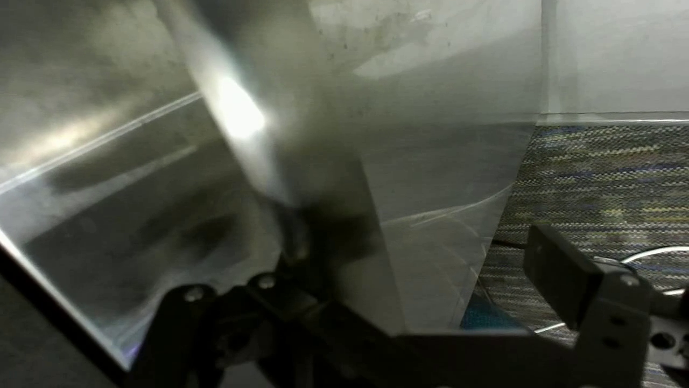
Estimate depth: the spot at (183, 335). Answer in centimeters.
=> It's about 9.3 centimeters away.
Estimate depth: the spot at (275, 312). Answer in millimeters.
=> The spot at (275, 312) sits about 103 millimeters away.
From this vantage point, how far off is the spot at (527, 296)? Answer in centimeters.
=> Roughly 115.5 centimeters.
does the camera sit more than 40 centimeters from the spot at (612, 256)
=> Yes
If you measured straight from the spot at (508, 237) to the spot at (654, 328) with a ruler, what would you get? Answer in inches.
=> It comes to 39.8 inches.
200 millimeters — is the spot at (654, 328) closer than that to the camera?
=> Yes
